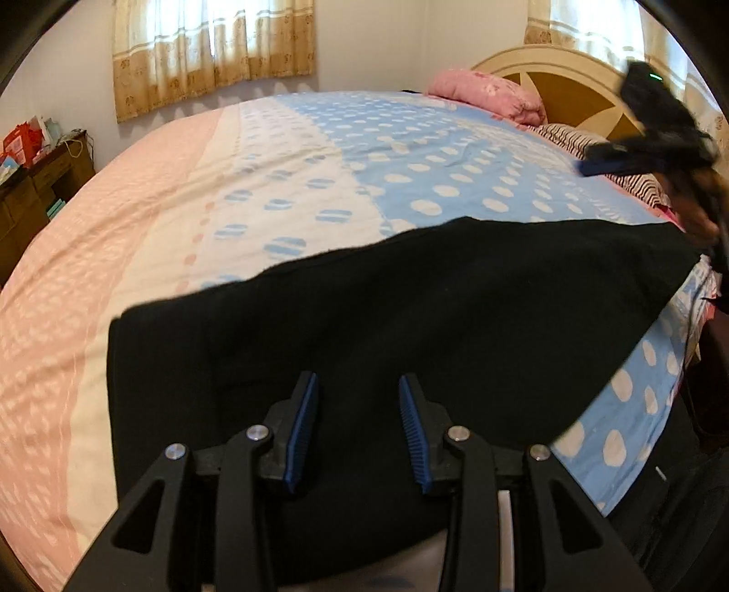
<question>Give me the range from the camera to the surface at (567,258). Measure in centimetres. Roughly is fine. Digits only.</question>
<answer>18</answer>
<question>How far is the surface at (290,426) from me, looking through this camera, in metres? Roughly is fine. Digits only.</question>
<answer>0.08</answer>
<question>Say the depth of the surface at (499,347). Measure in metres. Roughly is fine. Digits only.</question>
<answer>0.13</answer>
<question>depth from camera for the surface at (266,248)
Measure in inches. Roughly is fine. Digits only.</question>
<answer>7</answer>
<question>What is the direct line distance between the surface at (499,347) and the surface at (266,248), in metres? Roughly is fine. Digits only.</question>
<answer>0.16</answer>
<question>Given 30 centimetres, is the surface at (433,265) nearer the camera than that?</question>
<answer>yes</answer>
